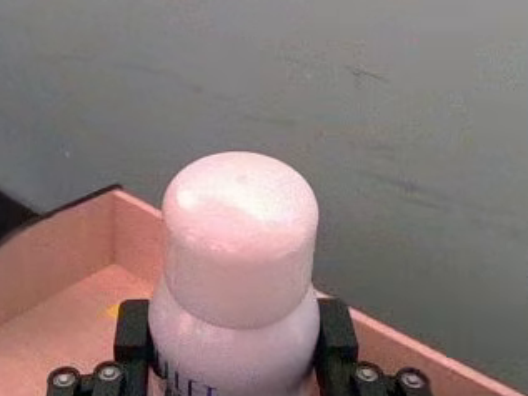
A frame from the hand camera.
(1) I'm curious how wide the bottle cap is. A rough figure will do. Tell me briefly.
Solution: Best guess: 3 centimeters.
